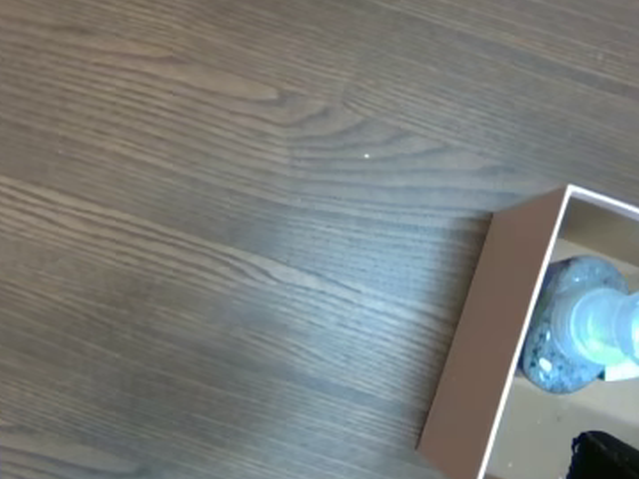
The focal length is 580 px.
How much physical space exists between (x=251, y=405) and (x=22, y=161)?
0.781 ft

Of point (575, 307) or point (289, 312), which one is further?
point (289, 312)

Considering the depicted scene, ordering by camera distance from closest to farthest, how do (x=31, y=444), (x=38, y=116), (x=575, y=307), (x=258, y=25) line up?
(x=575, y=307)
(x=31, y=444)
(x=38, y=116)
(x=258, y=25)

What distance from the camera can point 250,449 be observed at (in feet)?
1.303

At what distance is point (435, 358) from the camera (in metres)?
0.420

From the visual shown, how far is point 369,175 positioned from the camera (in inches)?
16.94

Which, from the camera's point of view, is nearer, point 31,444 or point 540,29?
point 31,444

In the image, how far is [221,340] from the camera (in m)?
0.403

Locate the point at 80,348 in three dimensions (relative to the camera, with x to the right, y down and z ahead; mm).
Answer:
(-166, 75, 391)

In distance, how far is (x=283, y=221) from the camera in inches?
16.48

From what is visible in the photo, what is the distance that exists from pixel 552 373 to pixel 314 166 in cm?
21.0

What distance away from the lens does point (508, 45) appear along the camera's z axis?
45.6 centimetres

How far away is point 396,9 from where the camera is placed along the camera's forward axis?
448mm

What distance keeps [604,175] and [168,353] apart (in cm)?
35.2

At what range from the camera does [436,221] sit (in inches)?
17.02

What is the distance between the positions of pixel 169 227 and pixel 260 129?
0.319ft

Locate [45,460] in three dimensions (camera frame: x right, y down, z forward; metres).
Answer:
(-0.187, 0.150, 0.380)

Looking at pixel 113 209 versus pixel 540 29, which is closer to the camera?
pixel 113 209

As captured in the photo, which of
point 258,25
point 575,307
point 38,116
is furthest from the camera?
point 258,25

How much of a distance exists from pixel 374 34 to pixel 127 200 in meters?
0.223

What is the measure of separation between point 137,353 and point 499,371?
23.7 centimetres

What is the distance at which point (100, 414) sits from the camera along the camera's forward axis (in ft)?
1.273

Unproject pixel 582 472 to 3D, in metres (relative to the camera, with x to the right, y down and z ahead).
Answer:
(0.042, 0.037, 0.094)
